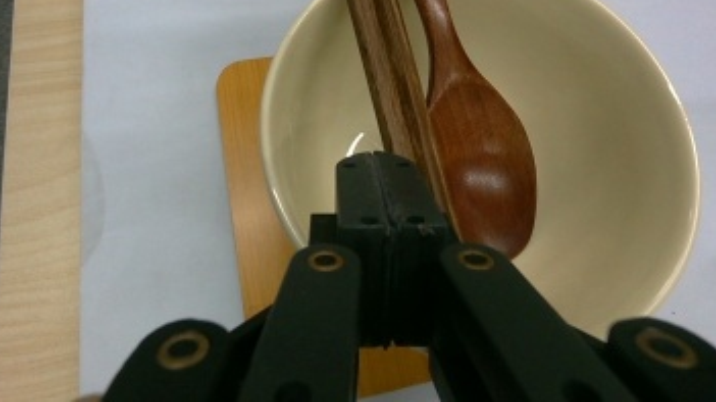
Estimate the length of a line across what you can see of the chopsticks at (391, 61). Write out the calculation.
Physical size ≈ 1.3 cm
Endpoints: (363, 69), (413, 56)
Apparent size = sqrt((413 - 363)^2 + (69 - 56)^2) = 52 px
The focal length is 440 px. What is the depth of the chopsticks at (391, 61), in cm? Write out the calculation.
Distance = focal length * physical size / apparent size = 440 * 1.3 / 52 = 11.0 cm
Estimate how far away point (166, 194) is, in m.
0.176
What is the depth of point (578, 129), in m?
0.155
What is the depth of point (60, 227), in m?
0.187
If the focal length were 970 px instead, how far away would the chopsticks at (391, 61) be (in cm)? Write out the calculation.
Distance = focal length * physical size / apparent size = 970 * 1.3 / 52 = 24.2 cm
